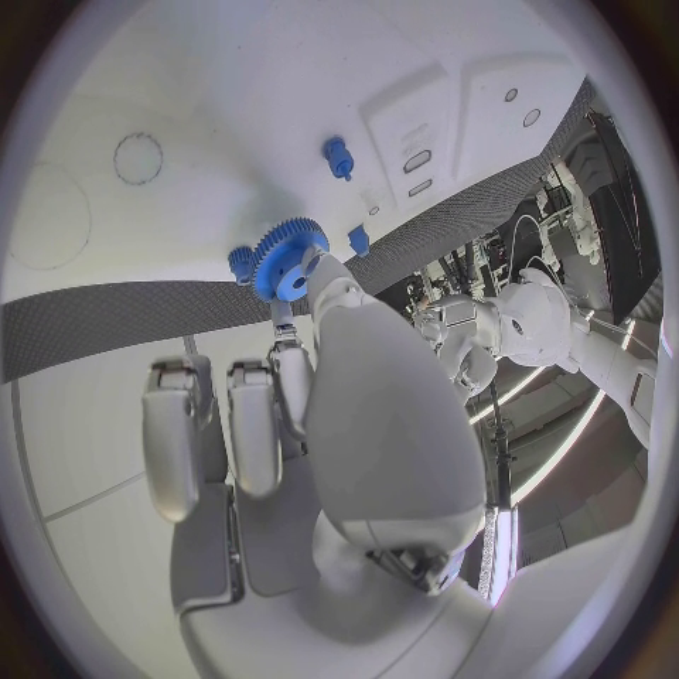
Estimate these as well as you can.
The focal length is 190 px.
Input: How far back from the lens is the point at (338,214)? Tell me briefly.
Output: Somewhere near 16.1 cm.
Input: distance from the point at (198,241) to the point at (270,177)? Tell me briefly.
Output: Around 6.4 cm.
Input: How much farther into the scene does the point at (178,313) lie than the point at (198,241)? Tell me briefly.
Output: 7.4 cm behind.
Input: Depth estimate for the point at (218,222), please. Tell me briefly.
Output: Its depth is about 10.5 cm.
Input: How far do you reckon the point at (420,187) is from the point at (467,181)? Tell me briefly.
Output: About 8.5 cm, straight-line.
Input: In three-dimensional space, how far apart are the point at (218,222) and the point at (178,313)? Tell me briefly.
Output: My estimate is 13.8 cm.
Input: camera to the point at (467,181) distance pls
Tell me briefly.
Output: Looks like 16.3 cm.
